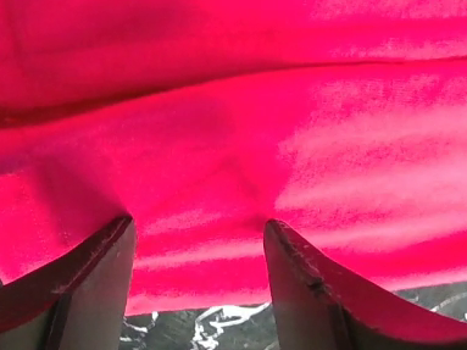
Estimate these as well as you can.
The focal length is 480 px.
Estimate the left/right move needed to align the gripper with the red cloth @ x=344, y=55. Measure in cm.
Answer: right: 3.6
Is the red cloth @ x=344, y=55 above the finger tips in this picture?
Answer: yes
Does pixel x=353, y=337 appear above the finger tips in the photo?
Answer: no
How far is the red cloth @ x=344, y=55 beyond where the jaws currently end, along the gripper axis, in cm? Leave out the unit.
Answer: 1.2
